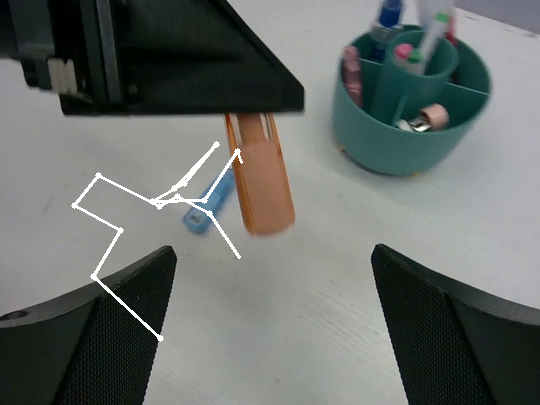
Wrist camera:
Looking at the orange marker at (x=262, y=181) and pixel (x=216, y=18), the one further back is the orange marker at (x=262, y=181).
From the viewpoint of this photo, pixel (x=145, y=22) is 12cm away.
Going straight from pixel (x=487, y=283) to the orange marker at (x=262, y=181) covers 29cm.
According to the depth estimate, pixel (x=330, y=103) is 43cm from the camera.
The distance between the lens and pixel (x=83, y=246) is 36cm.
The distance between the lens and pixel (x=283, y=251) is 35cm.
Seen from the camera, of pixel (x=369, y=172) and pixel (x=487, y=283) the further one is pixel (x=369, y=172).
